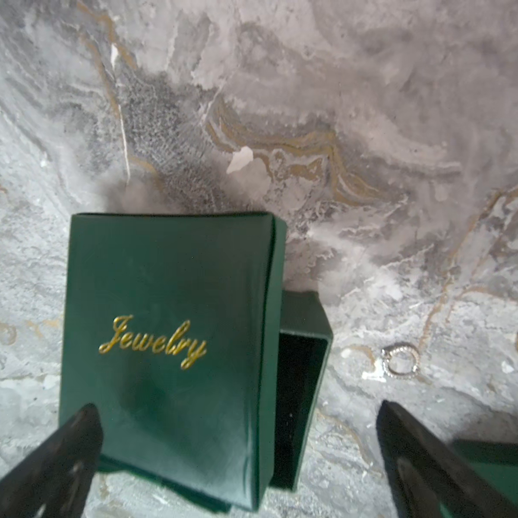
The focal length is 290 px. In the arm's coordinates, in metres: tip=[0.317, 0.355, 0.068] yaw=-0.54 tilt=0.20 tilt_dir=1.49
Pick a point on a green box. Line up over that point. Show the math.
Green box: at (172, 340)
Going straight down, the gripper lands at: (255, 330)
Error right in the image ~ -0.024 m
Error up in the image ~ 0.025 m (as if seen from straight overhead; perspective puts the point's pixel below the landing spot)
Image right, in the arm's axes = (cos(yaw), sin(yaw)) = (cos(-0.54), sin(-0.54)) = (0.858, -0.514)
Image up, in the arm's axes = (-sin(yaw), cos(yaw)) = (0.514, 0.858)
Move = error right * image right + error up * image up = -0.024 * (0.858, -0.514) + 0.025 * (0.514, 0.858) = (-0.008, 0.034) m
New position = tip + move = (0.317, 0.355) + (-0.008, 0.034) = (0.309, 0.389) m
Length of the move = sqrt((-0.008)**2 + 0.034**2) = 0.035 m
Lined up before moving (within 0.02 m)? 0.035 >= 0.02, so no
